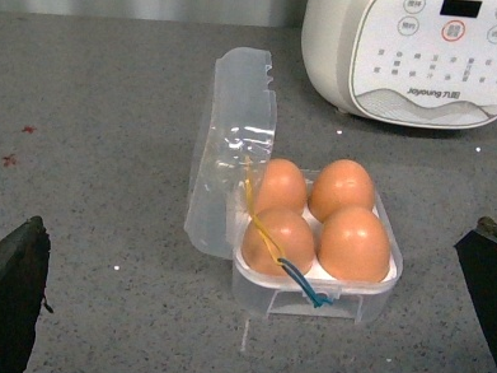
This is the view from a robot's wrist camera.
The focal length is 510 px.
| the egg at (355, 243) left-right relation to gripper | right |
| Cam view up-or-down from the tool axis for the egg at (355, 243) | down |
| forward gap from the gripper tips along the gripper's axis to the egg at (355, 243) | 136 millimetres |
